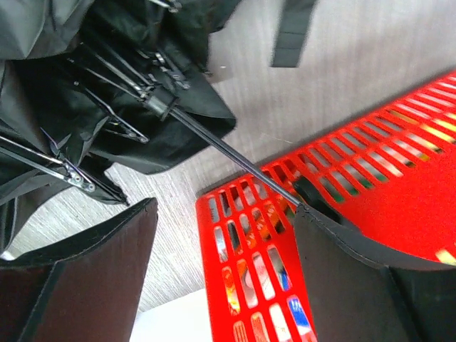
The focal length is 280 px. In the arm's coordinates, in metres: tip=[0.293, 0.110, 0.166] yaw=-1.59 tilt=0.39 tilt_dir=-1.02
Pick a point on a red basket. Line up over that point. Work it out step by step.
Red basket: pixel (383, 170)
Spot straight below the gripper: (190, 131)
Gap right in the image: about 0.175 m
Gap up in the image: about -0.058 m
Image right, in the arm's axes = (cos(yaw), sin(yaw)) = (cos(-1.59), sin(-1.59)) = (-0.019, -1.000)
Image up, in the arm's axes = (-sin(yaw), cos(yaw)) = (1.000, -0.019)
Move = gap right * image right + gap up * image up = 0.175 * (-0.019, -1.000) + (-0.058) * (1.000, -0.019) = (-0.061, -0.174) m
New position = tip + move = (0.293, 0.110) + (-0.061, -0.174) = (0.232, -0.064) m
Distance to move = sqrt((-0.061)^2 + (-0.174)^2) = 0.184 m
Lined up before moving (within 0.02 m)? 0.184 >= 0.02, so no
